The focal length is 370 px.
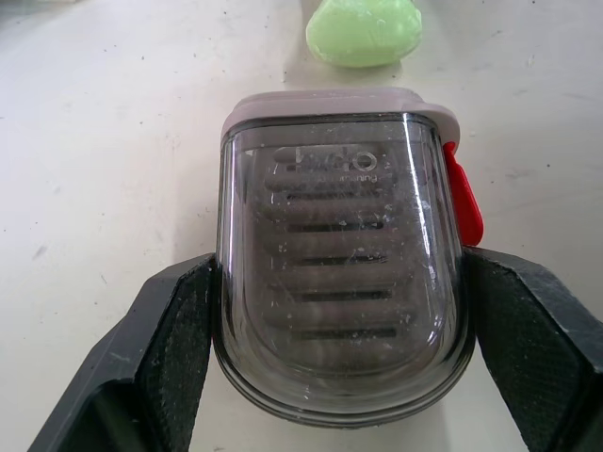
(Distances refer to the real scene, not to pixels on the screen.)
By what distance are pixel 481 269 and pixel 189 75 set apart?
0.500ft

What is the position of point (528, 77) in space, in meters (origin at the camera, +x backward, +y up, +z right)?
(-0.145, 0.059, 0.089)

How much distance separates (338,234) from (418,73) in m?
0.099

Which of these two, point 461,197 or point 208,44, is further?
point 208,44

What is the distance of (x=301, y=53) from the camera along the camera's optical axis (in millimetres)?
168

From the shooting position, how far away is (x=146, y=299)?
71mm

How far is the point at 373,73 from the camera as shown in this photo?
0.156 meters

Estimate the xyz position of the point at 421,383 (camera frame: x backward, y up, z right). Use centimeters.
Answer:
(-8.0, -3.4, 2.6)

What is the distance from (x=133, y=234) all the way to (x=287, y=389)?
8.9cm

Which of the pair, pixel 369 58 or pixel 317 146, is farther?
pixel 369 58

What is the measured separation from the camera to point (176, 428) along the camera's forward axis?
2.71 inches

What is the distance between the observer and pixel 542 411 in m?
0.066

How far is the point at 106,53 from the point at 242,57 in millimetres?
78

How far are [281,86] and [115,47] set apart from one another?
10.1 centimetres

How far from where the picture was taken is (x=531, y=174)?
0.414 feet

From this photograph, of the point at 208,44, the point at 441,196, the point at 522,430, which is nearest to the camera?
the point at 522,430

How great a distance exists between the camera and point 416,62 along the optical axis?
156 mm

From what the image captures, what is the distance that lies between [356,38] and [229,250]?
10.9 centimetres

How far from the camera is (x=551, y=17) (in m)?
0.158

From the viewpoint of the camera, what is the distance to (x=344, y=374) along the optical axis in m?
0.079

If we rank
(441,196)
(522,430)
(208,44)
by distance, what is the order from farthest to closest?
1. (208,44)
2. (441,196)
3. (522,430)

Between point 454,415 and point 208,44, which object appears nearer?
point 454,415

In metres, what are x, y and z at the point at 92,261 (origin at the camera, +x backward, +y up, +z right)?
(-0.135, -0.013, -0.077)
